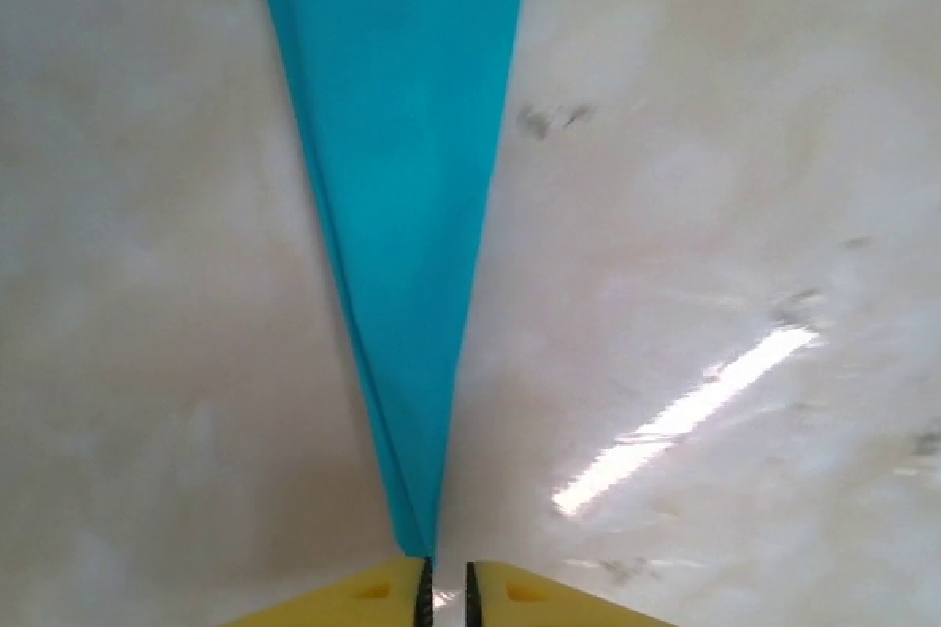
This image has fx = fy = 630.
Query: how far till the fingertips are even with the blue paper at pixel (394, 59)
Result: 4.1cm from the fingertips.
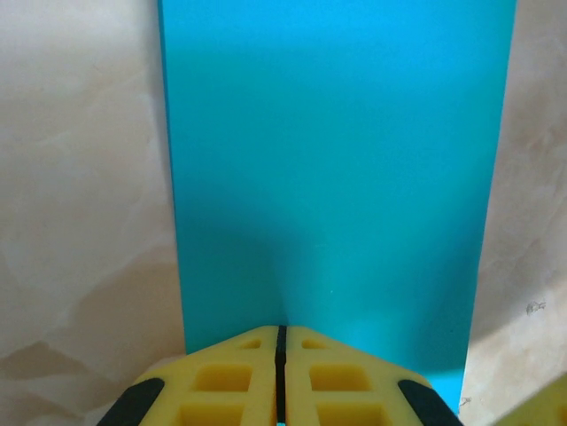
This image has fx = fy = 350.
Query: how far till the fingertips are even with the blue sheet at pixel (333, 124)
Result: 2.3cm from the fingertips.
